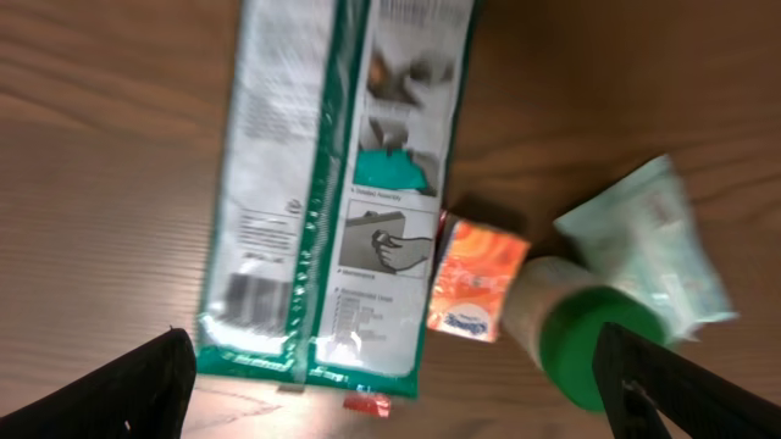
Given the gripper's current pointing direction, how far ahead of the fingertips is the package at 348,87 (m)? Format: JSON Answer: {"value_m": 0.164}
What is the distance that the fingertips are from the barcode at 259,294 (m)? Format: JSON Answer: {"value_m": 0.156}
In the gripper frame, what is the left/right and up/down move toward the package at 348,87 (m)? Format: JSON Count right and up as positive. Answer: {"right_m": -0.023, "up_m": 0.045}
